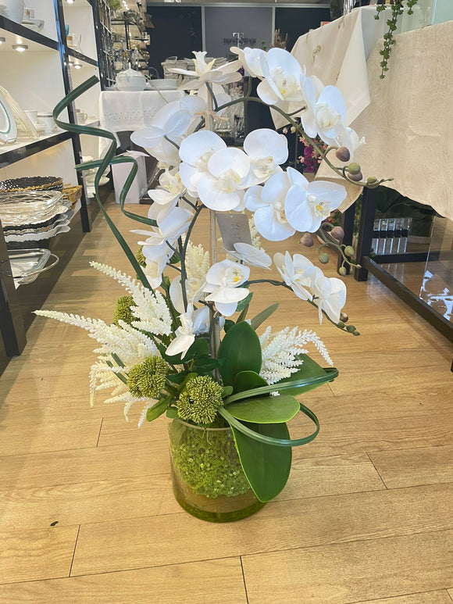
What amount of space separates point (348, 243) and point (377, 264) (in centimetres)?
24

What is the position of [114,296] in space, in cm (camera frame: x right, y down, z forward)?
(-42, -2, 191)

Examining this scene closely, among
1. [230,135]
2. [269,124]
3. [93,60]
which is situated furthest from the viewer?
[230,135]

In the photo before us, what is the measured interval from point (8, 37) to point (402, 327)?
175 centimetres

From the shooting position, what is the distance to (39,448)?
110 cm

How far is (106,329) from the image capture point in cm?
77

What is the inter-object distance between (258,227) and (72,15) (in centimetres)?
348

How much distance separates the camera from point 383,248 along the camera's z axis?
2225mm

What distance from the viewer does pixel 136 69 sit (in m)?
4.71

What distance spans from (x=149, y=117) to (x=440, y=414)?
8.54 ft

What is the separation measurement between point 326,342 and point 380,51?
96 cm

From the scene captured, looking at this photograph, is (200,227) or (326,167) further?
(200,227)

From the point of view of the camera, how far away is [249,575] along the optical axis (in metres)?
0.80

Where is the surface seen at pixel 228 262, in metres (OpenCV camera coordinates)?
(0.00, -0.05, 0.64)

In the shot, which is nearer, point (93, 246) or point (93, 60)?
point (93, 246)

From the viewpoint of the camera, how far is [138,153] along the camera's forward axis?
645mm

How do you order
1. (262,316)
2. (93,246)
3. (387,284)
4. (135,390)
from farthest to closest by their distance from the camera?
(93,246), (387,284), (262,316), (135,390)

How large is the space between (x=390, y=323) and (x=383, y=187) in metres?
0.68

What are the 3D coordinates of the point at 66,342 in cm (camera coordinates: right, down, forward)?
(-49, 13, 157)

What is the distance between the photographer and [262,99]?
597 mm

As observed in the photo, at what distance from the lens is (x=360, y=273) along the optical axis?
2041 millimetres

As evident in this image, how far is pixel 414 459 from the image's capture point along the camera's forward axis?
1.05 meters

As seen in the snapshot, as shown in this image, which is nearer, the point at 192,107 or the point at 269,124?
the point at 192,107
